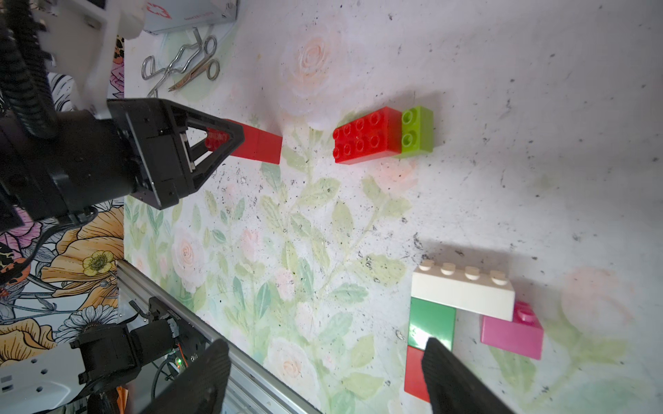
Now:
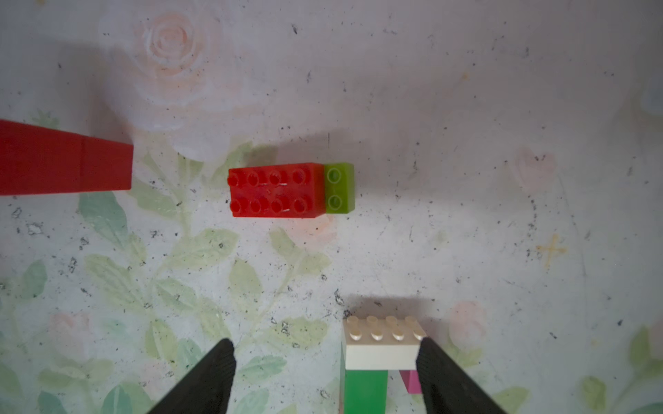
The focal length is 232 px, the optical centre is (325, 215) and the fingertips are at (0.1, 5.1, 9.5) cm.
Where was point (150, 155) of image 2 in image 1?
[295, 130]
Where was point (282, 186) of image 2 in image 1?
[364, 130]
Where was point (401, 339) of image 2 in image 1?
[474, 279]
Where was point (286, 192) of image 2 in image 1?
[366, 133]
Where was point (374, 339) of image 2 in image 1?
[443, 273]
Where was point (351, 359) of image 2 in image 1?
[417, 286]
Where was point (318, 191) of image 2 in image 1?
[392, 131]
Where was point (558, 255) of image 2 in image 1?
out of view
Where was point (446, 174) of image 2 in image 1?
[555, 107]
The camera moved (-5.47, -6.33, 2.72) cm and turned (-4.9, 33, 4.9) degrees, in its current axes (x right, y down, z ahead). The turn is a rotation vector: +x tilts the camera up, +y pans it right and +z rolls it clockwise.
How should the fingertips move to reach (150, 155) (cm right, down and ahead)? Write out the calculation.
Match in image 1: (295, 130)
Lens distortion: small, but non-square pixels can throw off triangulation
Depth by eye: about 17.5 cm
Right of the camera: about -13.2 cm
Down from the camera: about -4.3 cm
From the fingertips = (right, down, depth) - fingertips = (-13.2, -4.3, 17.5) - (0.1, 5.1, 9.5) = (-13.3, -9.4, 8.0) cm
If I closed now, would that point be between the fingertips? no
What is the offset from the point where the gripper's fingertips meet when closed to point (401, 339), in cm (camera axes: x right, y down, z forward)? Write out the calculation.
Match in image 1: (474, 279)
Lens distortion: small
Corrected for the turn = (474, 279) rotated by (4.9, -33, -4.9) degrees = (326, 244)
Parallax in y = 244 - 339 = -95 px
Pixels from centre = 244 - 215 = 29 px
Depth = (focal length * move down - pixels from centre * move ahead) / parallax = (232 * (-6.33) - 29 * 2.72) / (-95) = (-1468.56 - 78.88) / (-95) = -1547.44 / (-95) = 16.3 cm
Right of the camera: about 5.3 cm
Down from the camera: about 8.1 cm
From the fingertips = (right, down, depth) - fingertips = (5.3, 8.1, 16.3) - (0.1, 5.1, 9.5) = (5.2, 3.0, 6.8) cm
If I closed now, would that point be between the fingertips? no
